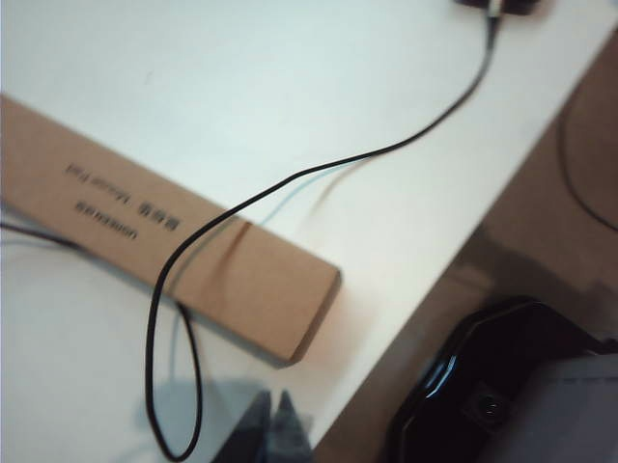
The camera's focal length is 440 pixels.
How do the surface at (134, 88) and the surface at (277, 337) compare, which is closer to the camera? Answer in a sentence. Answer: Checking the surface at (134, 88) against the surface at (277, 337), the one with less depth is the surface at (277, 337).
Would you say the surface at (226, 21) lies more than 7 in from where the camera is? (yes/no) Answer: yes
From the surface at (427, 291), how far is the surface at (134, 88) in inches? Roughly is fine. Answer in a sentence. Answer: Between the surface at (427, 291) and the surface at (134, 88), the distance is 12 in.
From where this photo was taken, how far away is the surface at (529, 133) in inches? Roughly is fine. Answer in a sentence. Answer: From the lens, the surface at (529, 133) is about 14 in away.
